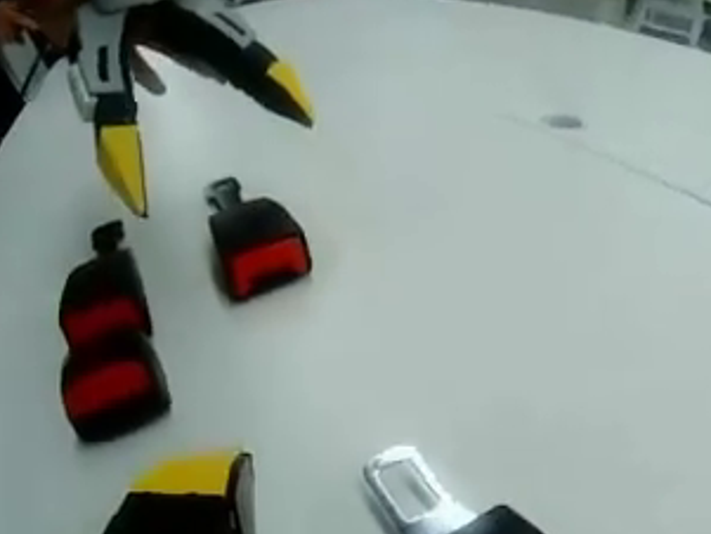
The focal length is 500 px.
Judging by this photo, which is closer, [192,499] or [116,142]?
[192,499]

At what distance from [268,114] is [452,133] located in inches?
8.65

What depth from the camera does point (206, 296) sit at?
0.965 feet

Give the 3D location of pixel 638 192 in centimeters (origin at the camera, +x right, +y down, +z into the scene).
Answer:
(21.0, -5.6, 32.8)

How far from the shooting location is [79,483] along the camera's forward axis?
0.626ft

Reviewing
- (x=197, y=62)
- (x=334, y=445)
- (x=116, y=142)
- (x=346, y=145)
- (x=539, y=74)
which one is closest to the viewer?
(x=334, y=445)

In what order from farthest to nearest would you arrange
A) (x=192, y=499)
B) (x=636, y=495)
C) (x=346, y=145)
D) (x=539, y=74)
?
(x=539, y=74) > (x=346, y=145) > (x=636, y=495) > (x=192, y=499)

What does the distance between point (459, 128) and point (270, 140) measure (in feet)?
0.596

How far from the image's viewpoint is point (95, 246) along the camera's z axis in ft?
1.132

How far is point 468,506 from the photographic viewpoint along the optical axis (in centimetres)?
17.0

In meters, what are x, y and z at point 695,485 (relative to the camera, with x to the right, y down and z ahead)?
(0.133, 0.093, 0.155)

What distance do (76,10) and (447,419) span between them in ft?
1.012

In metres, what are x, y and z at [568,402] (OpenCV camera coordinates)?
(0.093, 0.063, 0.204)

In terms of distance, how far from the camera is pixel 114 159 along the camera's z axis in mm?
243

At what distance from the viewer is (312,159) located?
0.424 metres

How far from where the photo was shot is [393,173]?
1.270 ft

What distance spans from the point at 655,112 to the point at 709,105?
4.01 inches

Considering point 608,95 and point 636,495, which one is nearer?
point 636,495

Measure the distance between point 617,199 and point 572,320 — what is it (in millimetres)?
134

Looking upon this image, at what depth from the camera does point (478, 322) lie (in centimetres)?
25.5

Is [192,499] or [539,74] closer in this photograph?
[192,499]

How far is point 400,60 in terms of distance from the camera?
649 mm

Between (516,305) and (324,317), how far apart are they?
0.104 metres
